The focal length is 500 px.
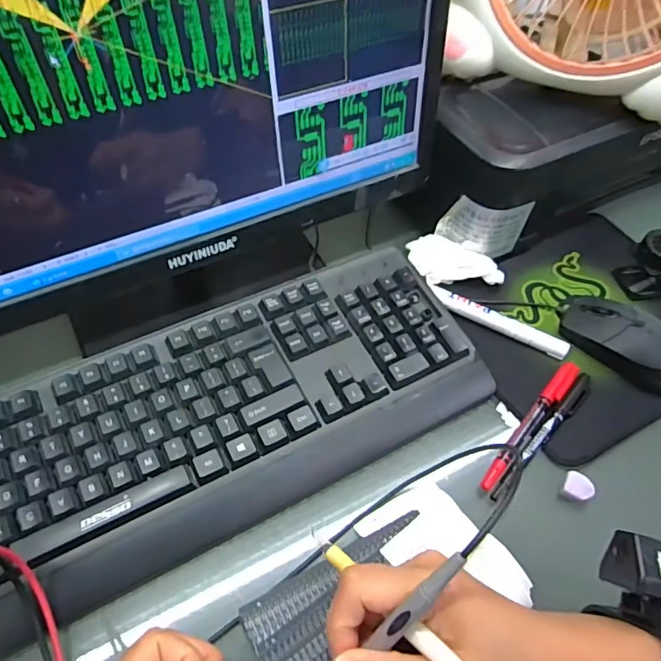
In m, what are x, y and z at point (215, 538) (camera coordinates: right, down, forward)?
(-0.079, 0.143, 0.337)

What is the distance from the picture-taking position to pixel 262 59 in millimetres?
335

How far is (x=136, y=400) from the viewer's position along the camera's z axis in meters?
0.357

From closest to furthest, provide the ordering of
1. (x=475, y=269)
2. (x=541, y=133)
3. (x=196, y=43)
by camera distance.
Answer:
(x=196, y=43), (x=541, y=133), (x=475, y=269)

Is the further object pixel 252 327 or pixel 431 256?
pixel 431 256

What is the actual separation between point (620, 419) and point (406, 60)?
33.3cm

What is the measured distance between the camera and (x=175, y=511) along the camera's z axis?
329 millimetres

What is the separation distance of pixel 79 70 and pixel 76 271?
13.2 centimetres

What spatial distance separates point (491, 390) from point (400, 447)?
0.305 feet

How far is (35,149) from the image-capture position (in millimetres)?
710

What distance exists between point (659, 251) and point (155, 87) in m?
0.447

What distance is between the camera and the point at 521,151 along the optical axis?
16.69 inches

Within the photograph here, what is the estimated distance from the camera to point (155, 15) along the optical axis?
0.290 metres

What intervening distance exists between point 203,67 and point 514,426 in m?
0.341

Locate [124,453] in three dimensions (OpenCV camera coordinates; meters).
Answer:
(-0.141, 0.085, 0.337)

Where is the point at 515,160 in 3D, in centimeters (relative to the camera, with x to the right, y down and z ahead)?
(15.1, -13.8, 42.3)

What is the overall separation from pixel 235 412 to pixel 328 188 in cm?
20.2

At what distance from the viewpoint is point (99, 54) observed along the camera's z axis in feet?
0.947

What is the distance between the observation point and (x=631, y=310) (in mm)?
447

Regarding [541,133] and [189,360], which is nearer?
[189,360]

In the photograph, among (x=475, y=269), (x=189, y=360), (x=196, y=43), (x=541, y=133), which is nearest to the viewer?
(x=196, y=43)

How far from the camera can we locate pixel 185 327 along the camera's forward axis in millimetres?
392
